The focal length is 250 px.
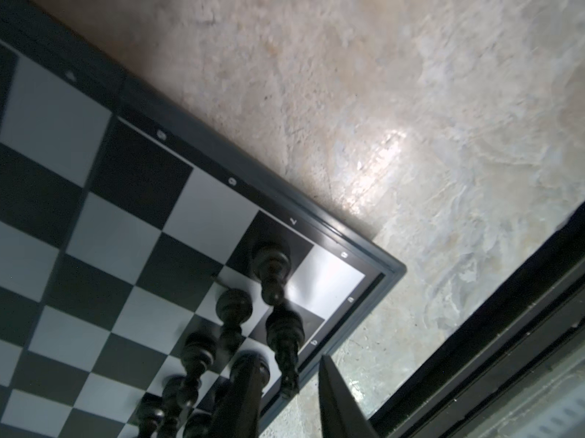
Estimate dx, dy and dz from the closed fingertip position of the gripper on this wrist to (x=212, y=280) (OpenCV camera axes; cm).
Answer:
(-3.2, -2.9, 1.1)

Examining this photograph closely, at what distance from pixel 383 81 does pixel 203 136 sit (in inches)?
2.97

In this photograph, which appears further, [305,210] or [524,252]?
[524,252]

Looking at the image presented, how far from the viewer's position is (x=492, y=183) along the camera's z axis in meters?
0.123

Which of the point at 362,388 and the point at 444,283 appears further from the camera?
the point at 362,388

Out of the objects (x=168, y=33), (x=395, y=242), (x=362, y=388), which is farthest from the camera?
(x=362, y=388)

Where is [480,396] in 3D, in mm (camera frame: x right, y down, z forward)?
(137, 121, 178)

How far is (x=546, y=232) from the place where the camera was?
13.6 centimetres

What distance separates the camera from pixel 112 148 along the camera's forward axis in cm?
8.3

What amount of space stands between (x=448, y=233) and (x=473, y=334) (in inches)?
3.18

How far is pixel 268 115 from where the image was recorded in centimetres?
10.3

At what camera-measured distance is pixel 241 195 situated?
0.093 m

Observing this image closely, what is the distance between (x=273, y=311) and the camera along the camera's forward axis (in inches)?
4.42

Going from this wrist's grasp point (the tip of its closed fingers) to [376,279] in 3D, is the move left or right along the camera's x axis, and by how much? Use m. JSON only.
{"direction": "right", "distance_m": 0.040}

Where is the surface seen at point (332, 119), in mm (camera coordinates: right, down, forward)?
(17, -40, 106)

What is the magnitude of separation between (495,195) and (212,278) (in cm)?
14.2

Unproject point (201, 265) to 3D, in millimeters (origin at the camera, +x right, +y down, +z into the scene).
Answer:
(-38, 18, 101)

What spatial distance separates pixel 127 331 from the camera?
0.358 ft

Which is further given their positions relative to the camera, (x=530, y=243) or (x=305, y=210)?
(x=530, y=243)

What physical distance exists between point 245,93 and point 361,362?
159 mm

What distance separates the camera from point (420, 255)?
5.27 inches

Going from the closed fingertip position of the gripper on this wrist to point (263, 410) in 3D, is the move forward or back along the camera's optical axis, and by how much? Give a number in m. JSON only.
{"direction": "forward", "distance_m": 0.043}

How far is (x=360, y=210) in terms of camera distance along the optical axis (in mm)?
121

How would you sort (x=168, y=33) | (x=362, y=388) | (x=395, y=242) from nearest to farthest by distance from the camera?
(x=168, y=33)
(x=395, y=242)
(x=362, y=388)

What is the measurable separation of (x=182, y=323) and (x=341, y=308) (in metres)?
0.074

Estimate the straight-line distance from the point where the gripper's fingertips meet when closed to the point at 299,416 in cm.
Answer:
11.1

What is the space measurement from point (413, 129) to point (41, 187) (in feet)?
0.483
